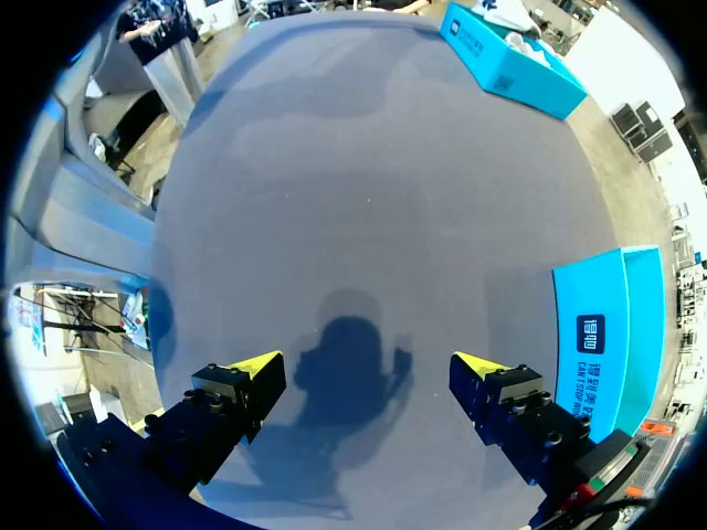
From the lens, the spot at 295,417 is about 9 in away.
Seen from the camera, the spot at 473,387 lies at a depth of 3 in.
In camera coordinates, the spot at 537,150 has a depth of 13 in.
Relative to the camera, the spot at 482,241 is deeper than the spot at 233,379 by 9 in.
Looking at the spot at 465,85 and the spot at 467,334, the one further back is the spot at 465,85.
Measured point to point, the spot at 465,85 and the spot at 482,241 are 15 in apart.
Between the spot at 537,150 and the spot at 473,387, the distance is 19 in.
